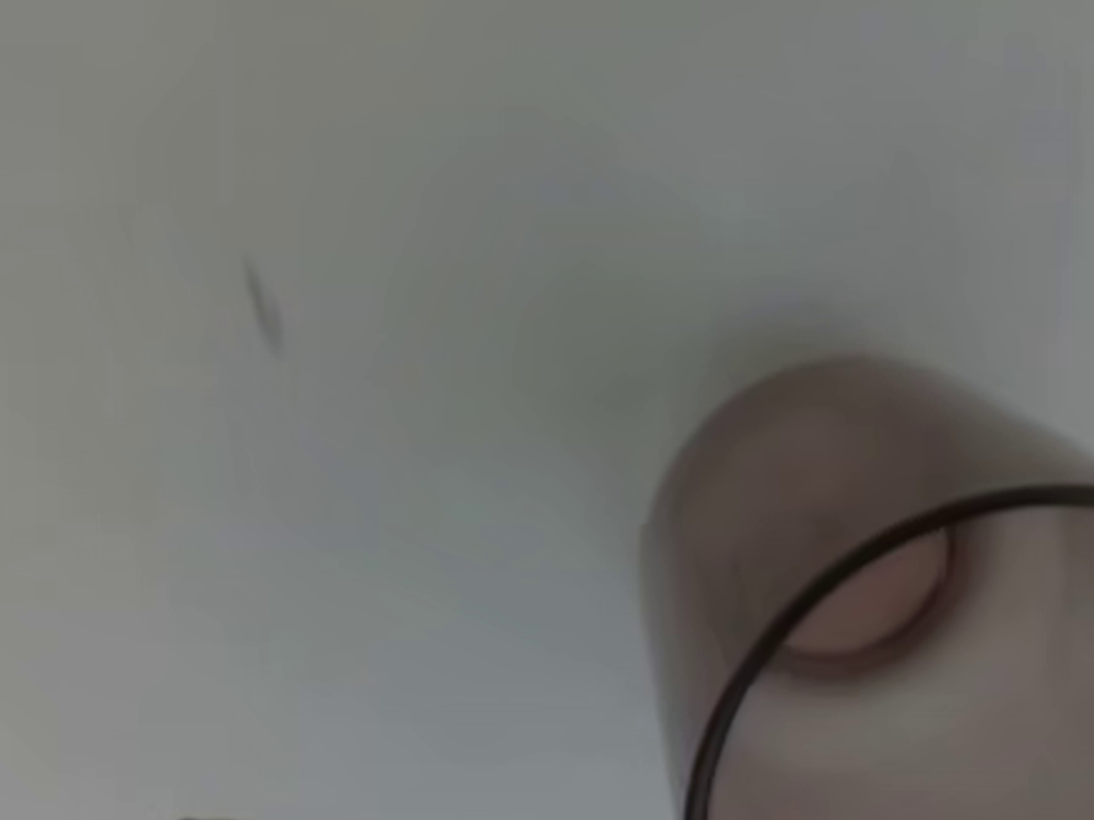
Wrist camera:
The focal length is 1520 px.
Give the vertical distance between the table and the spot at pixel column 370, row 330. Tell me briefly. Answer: Its height is 0.000 metres.
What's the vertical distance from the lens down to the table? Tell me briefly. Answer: It's 0.217 metres up.
